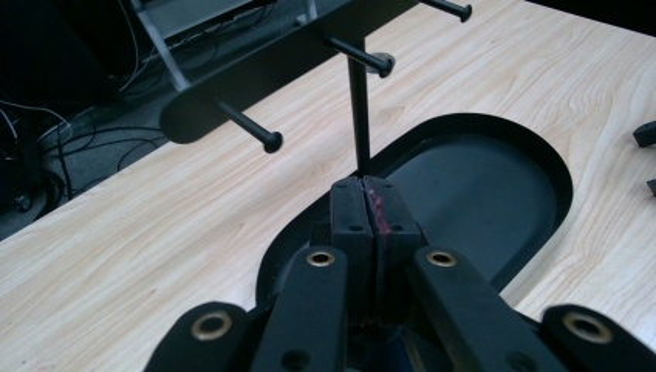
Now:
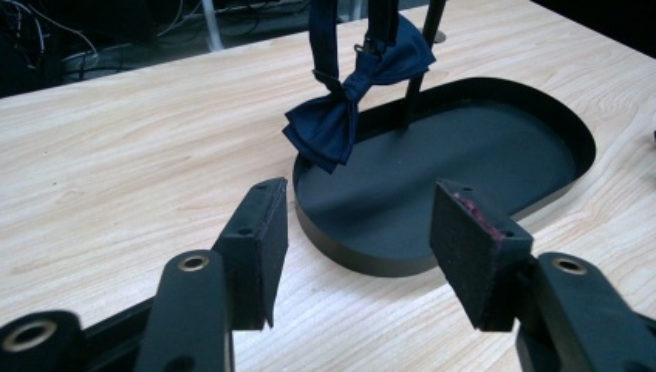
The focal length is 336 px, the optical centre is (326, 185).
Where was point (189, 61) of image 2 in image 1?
[137, 166]
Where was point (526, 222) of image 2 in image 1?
[514, 284]
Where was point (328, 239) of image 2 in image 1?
out of view
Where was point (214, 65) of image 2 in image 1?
[163, 165]
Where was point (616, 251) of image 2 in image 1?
[617, 299]
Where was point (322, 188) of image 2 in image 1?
hidden
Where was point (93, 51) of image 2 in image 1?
[65, 123]
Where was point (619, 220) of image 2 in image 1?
[614, 256]
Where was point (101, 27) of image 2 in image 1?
[65, 97]
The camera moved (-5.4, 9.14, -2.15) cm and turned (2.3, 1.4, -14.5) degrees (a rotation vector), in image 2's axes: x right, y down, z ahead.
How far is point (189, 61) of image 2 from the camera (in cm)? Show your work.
Same point in image 1: (137, 166)
Lens distortion: small
Corrected for the turn = (137, 166) rotated by (-2.3, -1.4, 14.5) degrees = (136, 131)
Shift in y = 131 - 61 = 70 px
Pixels from centre = 131 - 185 = -54 px
Depth = (focal length × move down - pixels from centre × move ahead) / shift = (336 × 9.14 - (-54) × (-2.15)) / 70 = (3071.04 - 116.1) / 70 = 2954.94 / 70 = 42.2 cm
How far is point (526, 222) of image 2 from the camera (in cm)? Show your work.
Same point in image 1: (514, 284)
Lens distortion: small
Corrected for the turn = (514, 284) rotated by (-2.3, -1.4, 14.5) degrees = (474, 341)
Shift in y = 341 - 222 = 119 px
Pixels from centre = 341 - 185 = 156 px
Depth = (focal length × move down - pixels from centre × move ahead) / shift = (336 × 9.14 - 156 × (-2.15)) / 119 = (3071.04 - (-335.4)) / 119 = 3406.44 / 119 = 28.6 cm
